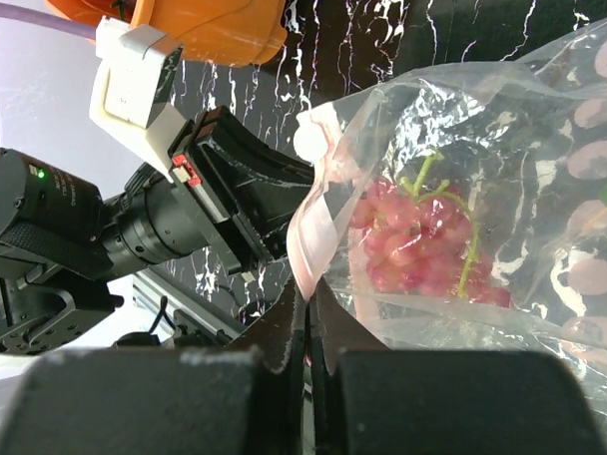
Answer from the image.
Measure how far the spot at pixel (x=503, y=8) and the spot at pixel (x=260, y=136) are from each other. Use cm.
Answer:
approx. 29.3 centimeters
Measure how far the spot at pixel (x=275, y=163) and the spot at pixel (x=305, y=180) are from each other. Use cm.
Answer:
approx. 2.3 centimeters
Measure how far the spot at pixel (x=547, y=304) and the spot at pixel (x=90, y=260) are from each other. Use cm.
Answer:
approx. 29.9 centimeters
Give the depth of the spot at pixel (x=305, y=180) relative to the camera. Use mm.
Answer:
approx. 253 millimeters
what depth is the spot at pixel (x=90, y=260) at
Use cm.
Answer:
approx. 24.6 centimeters
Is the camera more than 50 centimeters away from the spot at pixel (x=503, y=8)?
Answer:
nope
